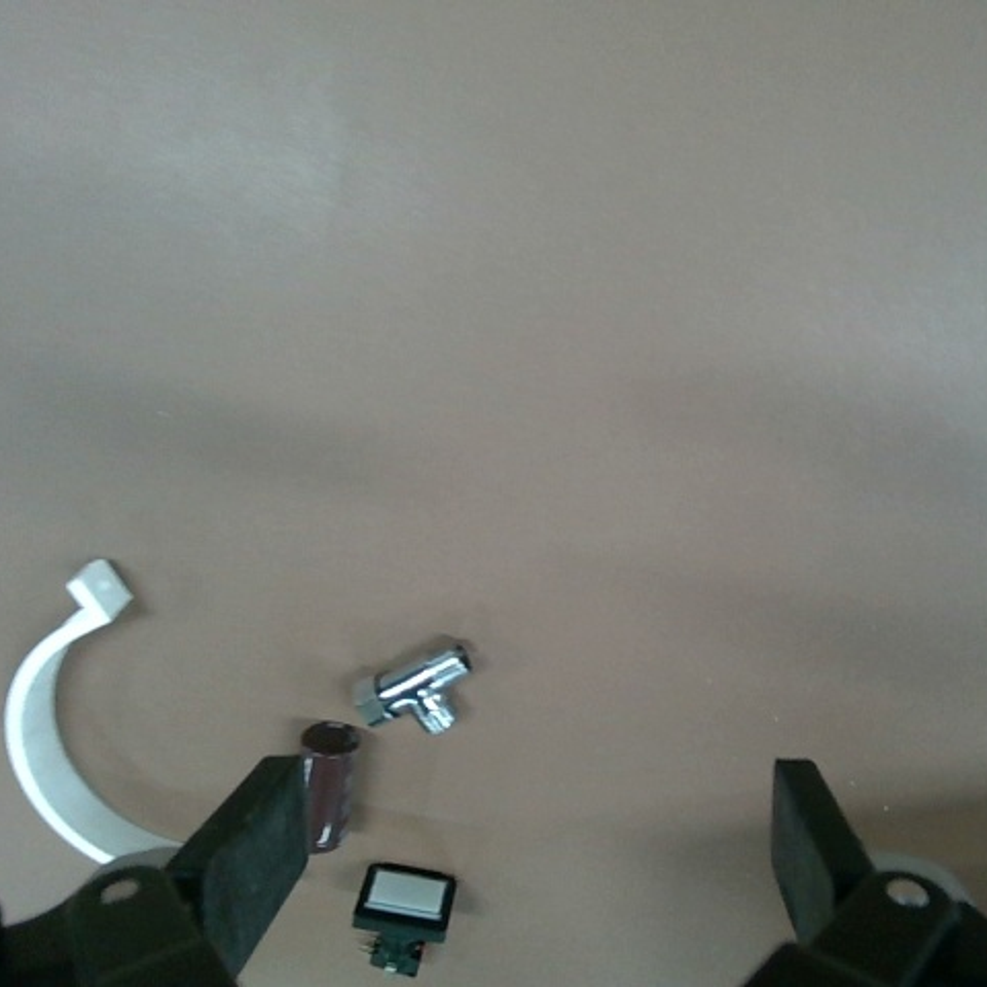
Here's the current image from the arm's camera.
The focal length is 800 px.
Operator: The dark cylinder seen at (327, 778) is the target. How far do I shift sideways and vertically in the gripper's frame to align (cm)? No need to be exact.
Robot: 12 centimetres left, then 10 centimetres down
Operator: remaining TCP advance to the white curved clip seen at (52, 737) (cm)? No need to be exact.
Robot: 25 centimetres
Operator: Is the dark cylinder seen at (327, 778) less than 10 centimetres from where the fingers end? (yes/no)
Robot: no
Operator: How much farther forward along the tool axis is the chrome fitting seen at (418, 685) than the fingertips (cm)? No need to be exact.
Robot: 23 centimetres
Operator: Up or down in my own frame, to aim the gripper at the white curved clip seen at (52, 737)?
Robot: down
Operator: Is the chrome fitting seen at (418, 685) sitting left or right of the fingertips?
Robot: left
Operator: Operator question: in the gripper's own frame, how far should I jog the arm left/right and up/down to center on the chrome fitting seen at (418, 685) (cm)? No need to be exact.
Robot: 7 centimetres left, then 5 centimetres down
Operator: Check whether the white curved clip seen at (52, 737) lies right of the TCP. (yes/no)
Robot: no
